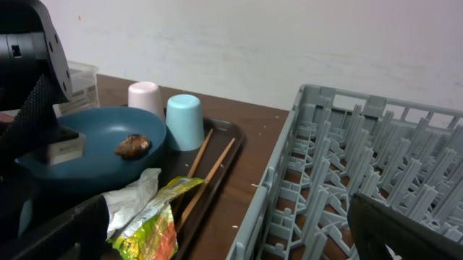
Please estimate how far the white tissue lies ahead of the gripper tips along its pointing axis. (in mm)
About 136 millimetres.
need to line the fingers up with the white tissue, which way, left or right?
Easy: left.
